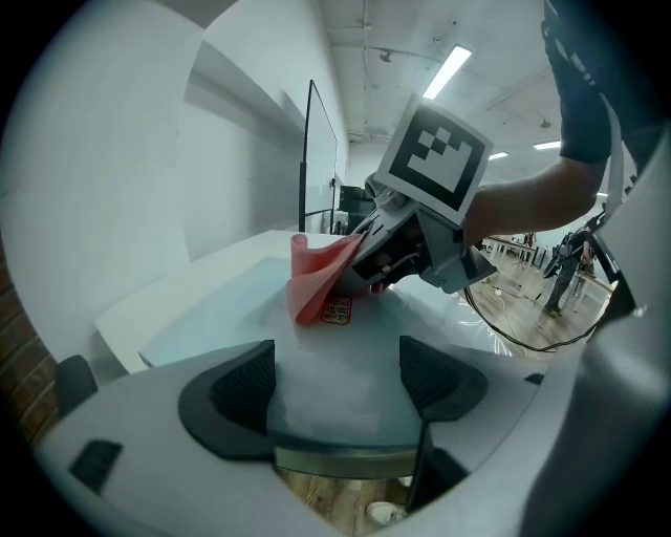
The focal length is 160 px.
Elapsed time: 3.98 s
Question: Tell me the distance between the point at (x=236, y=306) and the surface at (x=258, y=229). Reply in plain English.
Answer: Straight line: 95.9 cm.

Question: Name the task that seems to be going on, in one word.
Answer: Wiping

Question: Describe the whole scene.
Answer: A wide, fisheye view shows a bright white room with a table in front of the camera's dark gripper jaws. Another hand-held gripper device, bearing a square black-and-white marker, presses a reddish-pink cloth onto the tabletop near a red-printed mark. A person's arm is behind that device, and another person stands in the background on the right.

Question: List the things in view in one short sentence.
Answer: In view are a pink cloth, a table, a red-printed mark, gripper jaws, a device with a black-and-white marker, a person's arm, a person in the background and ceiling lights.

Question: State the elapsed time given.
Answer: 3.98 seconds

Question: Is the surface at (x=454, y=319) or the surface at (x=258, y=229) the nearer one? Reply in plain English.
Answer: That would be the surface at (x=454, y=319).

